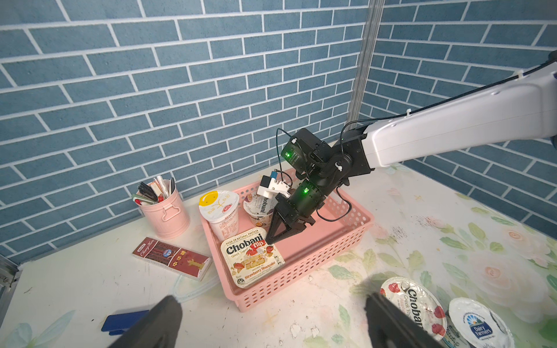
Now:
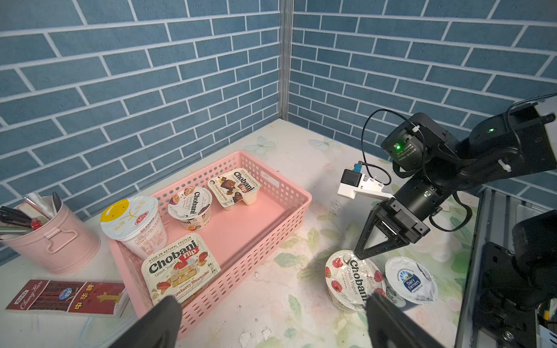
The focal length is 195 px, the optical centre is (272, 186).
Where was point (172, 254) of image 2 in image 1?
[244, 242]
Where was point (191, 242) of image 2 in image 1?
[258, 235]
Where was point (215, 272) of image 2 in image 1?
[280, 264]
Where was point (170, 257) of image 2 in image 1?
[242, 244]
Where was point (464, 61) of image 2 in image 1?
out of view
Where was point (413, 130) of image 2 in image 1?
moved
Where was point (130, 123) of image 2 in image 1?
[223, 132]
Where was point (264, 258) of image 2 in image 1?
[319, 265]
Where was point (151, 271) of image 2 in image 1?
[228, 252]
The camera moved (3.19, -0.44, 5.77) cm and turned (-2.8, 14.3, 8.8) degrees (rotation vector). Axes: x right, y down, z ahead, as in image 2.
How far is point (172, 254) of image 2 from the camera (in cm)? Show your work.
Same point in image 1: (244, 242)
Lens distortion: small
Corrected for the turn = (244, 242) rotated by (2.8, -14.3, -8.8) degrees = (201, 243)
Shift in x = 201 − 172 = 29 px
Pixels from centre = 201 − 272 = -71 px
Depth = (focal length × move right − pixels from centre × move ahead) / shift = (195 × 3.19 − (-71) × 5.77) / 29 = (622.05 − (-409.67)) / 29 = 1031.72 / 29 = 35.6 cm
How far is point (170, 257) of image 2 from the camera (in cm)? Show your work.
Same point in image 1: (242, 244)
Lens distortion: small
Corrected for the turn = (242, 244) rotated by (2.8, -14.3, -8.8) degrees = (199, 245)
Shift in x = 199 − 170 = 29 px
Pixels from centre = 199 − 272 = -73 px
Depth = (focal length × move right − pixels from centre × move ahead) / shift = (195 × 3.19 − (-73) × 5.77) / 29 = (622.05 − (-421.21)) / 29 = 1043.26 / 29 = 36.0 cm
